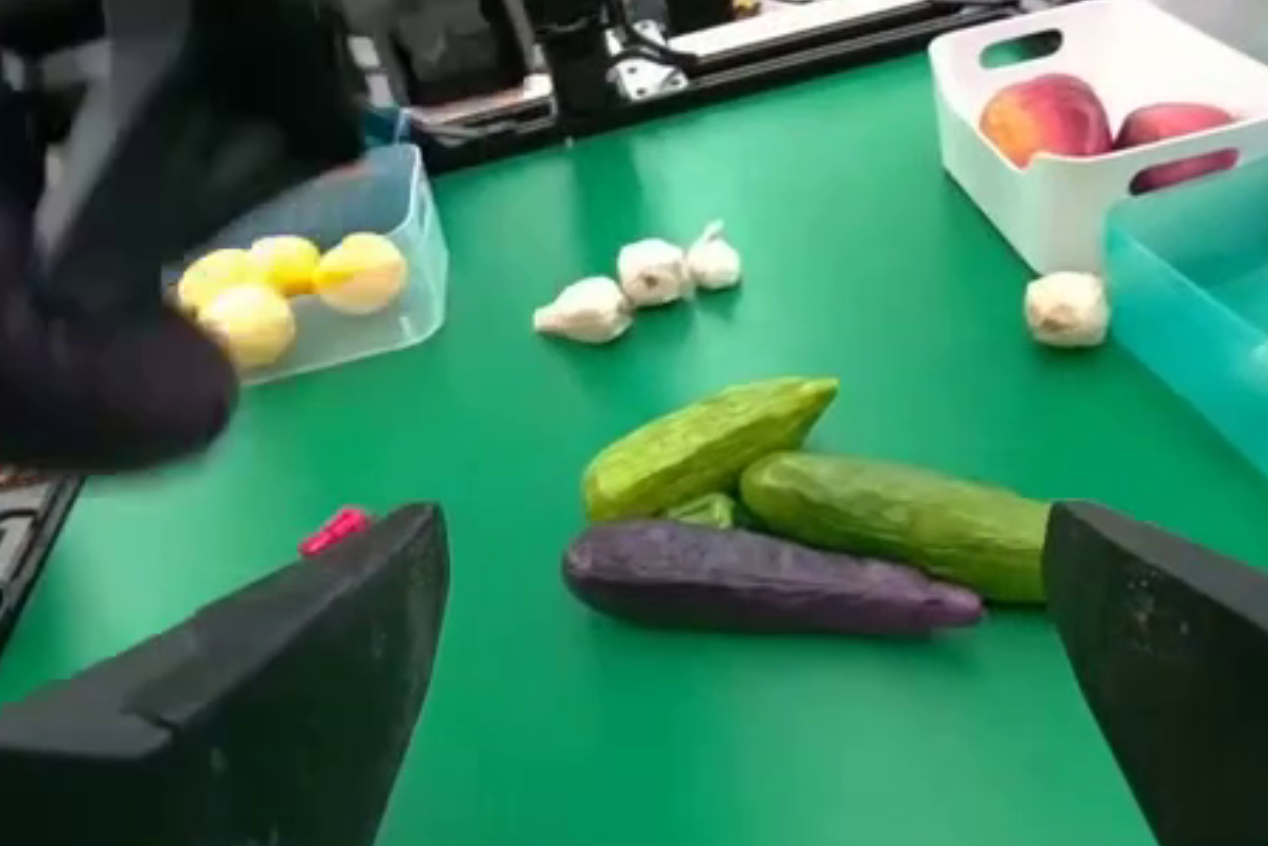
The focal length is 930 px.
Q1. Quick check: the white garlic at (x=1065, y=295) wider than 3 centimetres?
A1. Yes.

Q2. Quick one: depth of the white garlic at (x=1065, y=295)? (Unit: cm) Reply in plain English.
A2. It's about 48 centimetres away.

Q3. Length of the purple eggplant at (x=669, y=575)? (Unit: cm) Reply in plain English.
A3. I make the purple eggplant at (x=669, y=575) about 17 centimetres.

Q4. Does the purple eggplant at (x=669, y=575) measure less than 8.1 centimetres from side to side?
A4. Yes.

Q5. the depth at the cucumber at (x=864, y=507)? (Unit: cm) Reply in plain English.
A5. 39 centimetres, roughly.

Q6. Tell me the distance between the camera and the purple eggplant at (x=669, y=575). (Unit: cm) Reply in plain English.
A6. Close to 38 centimetres.

